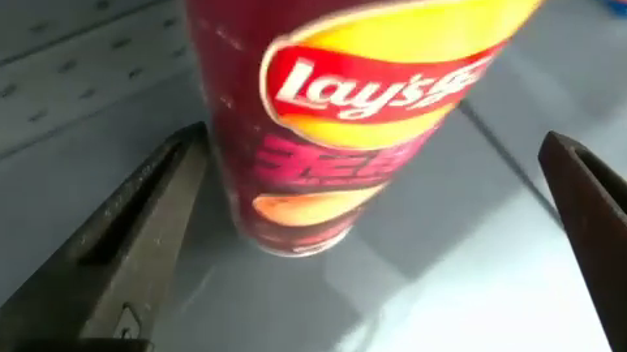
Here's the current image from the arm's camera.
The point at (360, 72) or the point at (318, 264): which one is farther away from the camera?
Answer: Between the point at (318, 264) and the point at (360, 72), the one that lies farther from the camera is the point at (318, 264).
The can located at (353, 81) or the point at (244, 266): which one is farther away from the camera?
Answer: Between the point at (244, 266) and the can located at (353, 81), the one that lies farther from the camera is the point at (244, 266).
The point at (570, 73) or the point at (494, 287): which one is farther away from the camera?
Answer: Between the point at (494, 287) and the point at (570, 73), the one that lies farther from the camera is the point at (570, 73).
